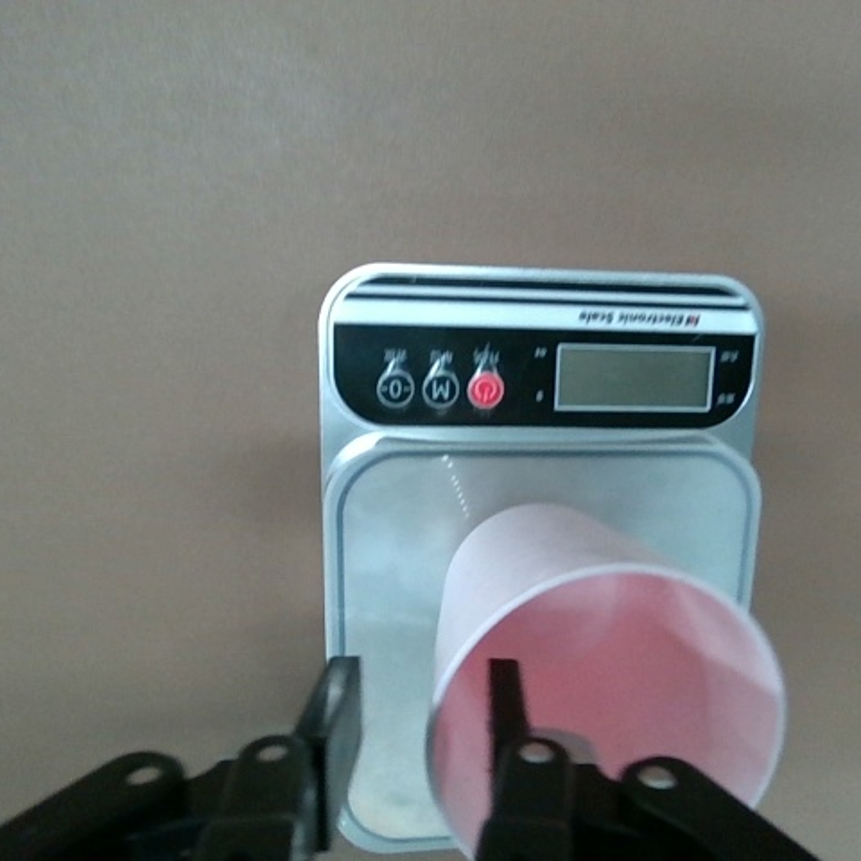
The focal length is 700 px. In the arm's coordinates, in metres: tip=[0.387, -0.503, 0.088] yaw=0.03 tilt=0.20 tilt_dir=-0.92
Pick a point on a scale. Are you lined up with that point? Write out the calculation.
Scale: at (487, 390)
Spot straight below the gripper: (422, 701)
Gap right in the image ≈ 0.029 m
Gap up in the image ≈ 0.059 m
Image right, in the arm's axes = (cos(yaw), sin(yaw)) = (cos(0.03), sin(0.03)) = (1.000, 0.030)
Image up, in the arm's axes = (-sin(yaw), cos(yaw)) = (-0.030, 1.000)
Move = gap right × image right + gap up × image up = 0.029 × (1.000, 0.030) + 0.059 × (-0.030, 1.000) = (0.027, 0.060) m
Goal = tip + move = (0.387, -0.503) + (0.027, 0.060) = (0.414, -0.443) m
Length of the move = √(0.027² + 0.060²) = 0.066 m
Lined up (within 0.02 m)? 0.066 ≥ 0.02, so no
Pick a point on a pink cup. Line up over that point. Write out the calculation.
Pink cup: at (643, 662)
Spot straight below the gripper: (422, 701)
Gap right in the image ≈ 0.071 m
Gap up in the image ≈ -0.022 m (measured in the arm's xy plane; from this camera angle, the point appears above the landing spot)
Image right, in the arm's axes = (cos(yaw), sin(yaw)) = (cos(0.03), sin(0.03)) = (1.000, 0.030)
Image up, in the arm's axes = (-sin(yaw), cos(yaw)) = (-0.030, 1.000)
Move = gap right × image right + gap up × image up = 0.071 × (1.000, 0.030) + (-0.022) × (-0.030, 1.000) = (0.072, -0.020) m
Goal = tip + move = (0.387, -0.503) + (0.072, -0.020) = (0.459, -0.523) m
Length of the move = √(0.072² + (-0.020)²) = 0.075 m
Lined up already (within 0.02 m)? 0.075 ≥ 0.02, so no
